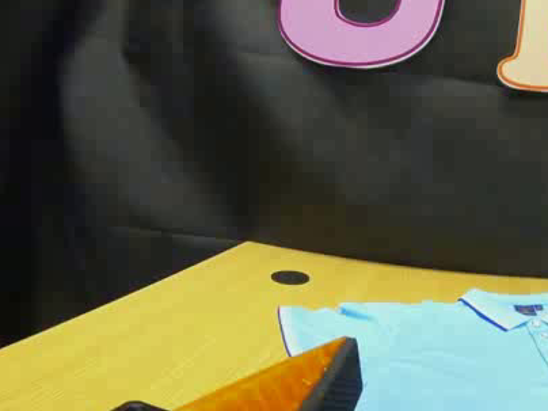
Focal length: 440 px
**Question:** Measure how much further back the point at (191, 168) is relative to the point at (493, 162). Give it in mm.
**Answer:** 176 mm

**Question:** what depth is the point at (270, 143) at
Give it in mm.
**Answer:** 699 mm

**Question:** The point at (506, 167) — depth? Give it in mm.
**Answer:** 564 mm

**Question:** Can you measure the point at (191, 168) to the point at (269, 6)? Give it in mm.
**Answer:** 328 mm

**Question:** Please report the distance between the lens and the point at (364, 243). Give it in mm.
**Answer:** 675 mm

